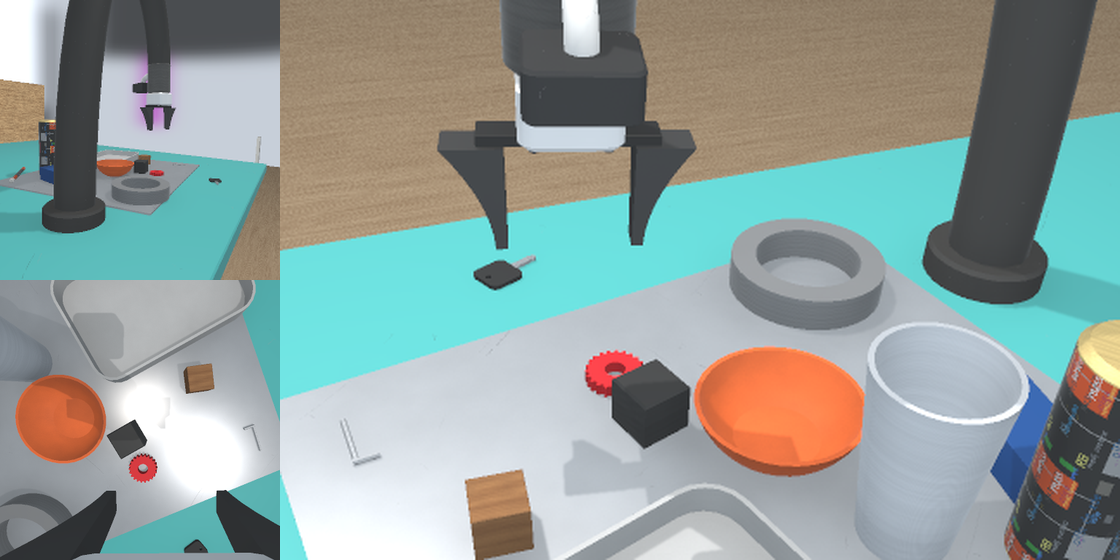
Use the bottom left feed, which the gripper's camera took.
Query: Side of the block @ (127, 439) with respect to the end effector: left or right?
Result: left
Query: If the end effector should aim straight at the cup, what in-plane move is needed?
Result: 0.133 metres left, 0.107 metres up
Query: pointing line of jaws within 0.018 metres of the gear
(Y/N)
Result: N
Query: In this picture, the hex key @ (255, 435) is left of the gripper or right?
Result: right
Query: For the bowl, what's the left/right correction for the gripper?
Result: 0.131 metres left
Query: How far off is the key @ (195, 547) from the fingertips in each gripper direction?
Result: 0.044 metres right, 0.137 metres down, 0.117 metres forward
Query: Tell me how far the end effector's fingertips are from the cube @ (198, 378).
Result: around 0.130 metres
Query: How far back from the lens is the hex key @ (255, 435)?
Result: around 0.214 metres
